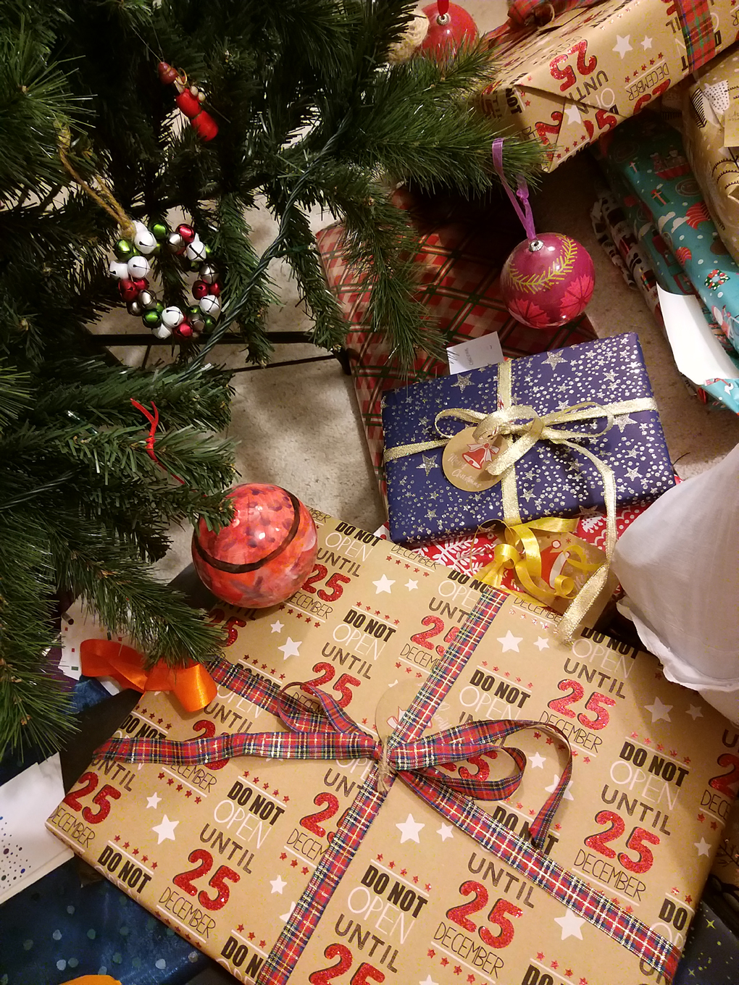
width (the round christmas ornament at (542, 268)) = 7.0 centimeters
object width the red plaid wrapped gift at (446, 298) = 18.6 centimeters
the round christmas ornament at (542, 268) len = 14.9 centimeters
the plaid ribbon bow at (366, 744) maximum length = 27.6 centimeters
